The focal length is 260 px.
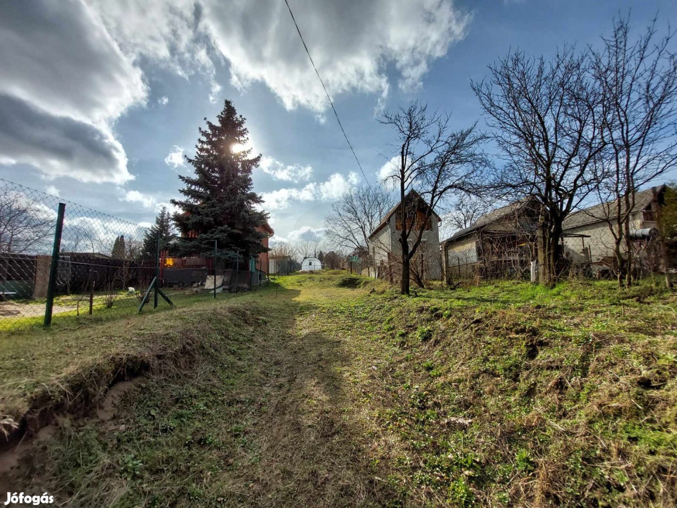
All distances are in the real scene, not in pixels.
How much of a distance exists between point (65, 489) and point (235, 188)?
47.4 ft

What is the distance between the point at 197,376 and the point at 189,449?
43.7 inches

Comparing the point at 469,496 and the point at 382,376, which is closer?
the point at 469,496

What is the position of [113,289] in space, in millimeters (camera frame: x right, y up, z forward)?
(-5586, -868, 6422)

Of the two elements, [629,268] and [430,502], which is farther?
[629,268]

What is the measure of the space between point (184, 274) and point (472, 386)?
46.3 feet

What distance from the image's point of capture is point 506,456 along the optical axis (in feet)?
6.55

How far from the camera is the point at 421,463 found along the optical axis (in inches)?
79.3

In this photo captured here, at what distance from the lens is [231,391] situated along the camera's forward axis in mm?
3008

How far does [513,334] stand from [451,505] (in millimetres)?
2227

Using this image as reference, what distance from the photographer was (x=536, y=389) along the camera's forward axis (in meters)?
2.47

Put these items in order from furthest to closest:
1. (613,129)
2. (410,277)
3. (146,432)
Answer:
(410,277) → (613,129) → (146,432)

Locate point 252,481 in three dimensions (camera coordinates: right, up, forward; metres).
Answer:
(-0.61, -1.61, 1.83)

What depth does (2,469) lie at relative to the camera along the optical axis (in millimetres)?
1359

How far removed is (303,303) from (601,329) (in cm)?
794

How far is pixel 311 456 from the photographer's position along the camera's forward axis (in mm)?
2088

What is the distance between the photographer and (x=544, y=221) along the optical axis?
7.75 metres

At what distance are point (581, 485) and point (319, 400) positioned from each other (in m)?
2.14

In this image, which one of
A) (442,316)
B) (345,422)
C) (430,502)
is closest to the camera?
(430,502)

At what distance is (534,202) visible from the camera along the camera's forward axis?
26.8ft

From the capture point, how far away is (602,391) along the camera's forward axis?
2119 millimetres

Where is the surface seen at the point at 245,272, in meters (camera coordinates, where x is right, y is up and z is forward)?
(-4.91, -0.98, 13.70)

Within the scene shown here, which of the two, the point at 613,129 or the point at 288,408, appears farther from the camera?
the point at 613,129
